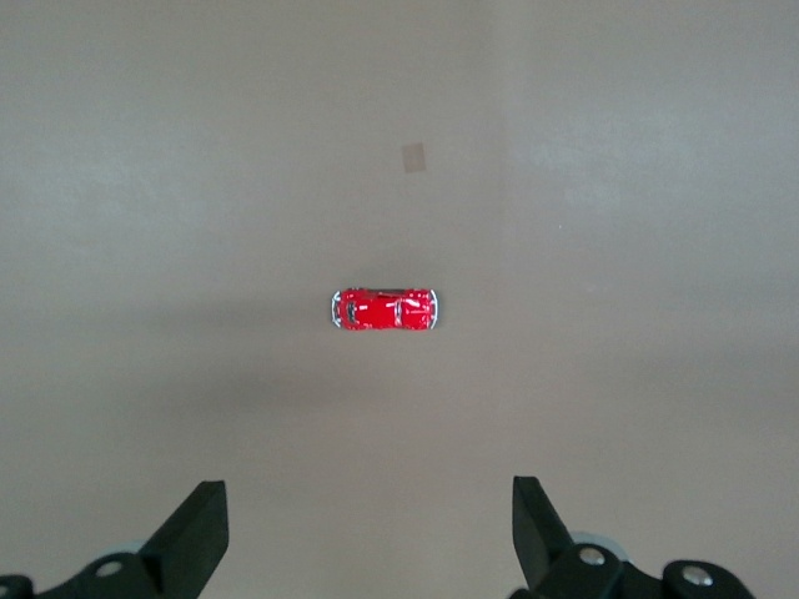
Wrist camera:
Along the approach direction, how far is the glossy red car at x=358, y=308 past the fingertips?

Approximately 14.6 inches.

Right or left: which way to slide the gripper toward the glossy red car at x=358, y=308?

The answer is left.

